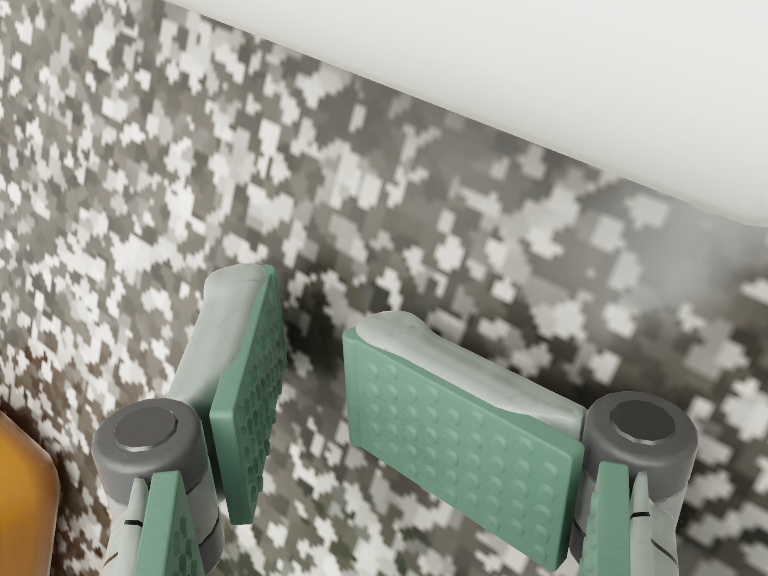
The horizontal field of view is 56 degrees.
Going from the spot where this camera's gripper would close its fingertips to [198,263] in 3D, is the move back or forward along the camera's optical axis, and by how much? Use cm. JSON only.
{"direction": "forward", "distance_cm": 2.8}

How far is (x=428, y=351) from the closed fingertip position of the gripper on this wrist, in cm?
2.4

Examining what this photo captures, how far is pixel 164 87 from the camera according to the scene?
0.160m

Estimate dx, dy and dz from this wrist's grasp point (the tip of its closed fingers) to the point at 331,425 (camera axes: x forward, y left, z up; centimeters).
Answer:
(1.4, 0.7, -1.6)

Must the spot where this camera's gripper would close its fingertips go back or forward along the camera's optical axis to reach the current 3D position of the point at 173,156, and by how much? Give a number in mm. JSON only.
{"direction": "forward", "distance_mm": 26}

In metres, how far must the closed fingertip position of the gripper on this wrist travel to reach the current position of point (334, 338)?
0.012

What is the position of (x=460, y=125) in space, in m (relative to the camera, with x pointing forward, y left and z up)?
(0.122, -0.013, 0.027)

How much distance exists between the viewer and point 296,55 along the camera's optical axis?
0.138m

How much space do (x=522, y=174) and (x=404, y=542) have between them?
7.6 centimetres

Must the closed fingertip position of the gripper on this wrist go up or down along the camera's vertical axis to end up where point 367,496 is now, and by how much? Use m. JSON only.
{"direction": "down", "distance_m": 0.030}

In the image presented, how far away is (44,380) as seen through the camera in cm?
20.9

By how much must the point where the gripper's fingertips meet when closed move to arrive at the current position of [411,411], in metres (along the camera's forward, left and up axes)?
(-0.020, -0.008, -0.007)

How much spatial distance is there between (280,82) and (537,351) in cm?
7.1

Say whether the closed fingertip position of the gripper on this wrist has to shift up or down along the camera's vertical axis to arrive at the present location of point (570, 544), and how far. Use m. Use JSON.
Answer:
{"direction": "down", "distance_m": 0.027}

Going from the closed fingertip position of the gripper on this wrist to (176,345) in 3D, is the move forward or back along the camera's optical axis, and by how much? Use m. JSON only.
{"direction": "forward", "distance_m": 0.037}

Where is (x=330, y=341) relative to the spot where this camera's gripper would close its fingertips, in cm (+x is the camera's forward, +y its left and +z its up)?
(1.0, 0.7, 0.2)

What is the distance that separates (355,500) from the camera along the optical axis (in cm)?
15.0

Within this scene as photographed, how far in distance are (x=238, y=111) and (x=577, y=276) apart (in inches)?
3.04

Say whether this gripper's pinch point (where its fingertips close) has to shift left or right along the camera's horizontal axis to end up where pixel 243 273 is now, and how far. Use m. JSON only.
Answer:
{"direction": "left", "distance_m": 0.023}

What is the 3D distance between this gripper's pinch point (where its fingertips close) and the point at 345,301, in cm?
1.2
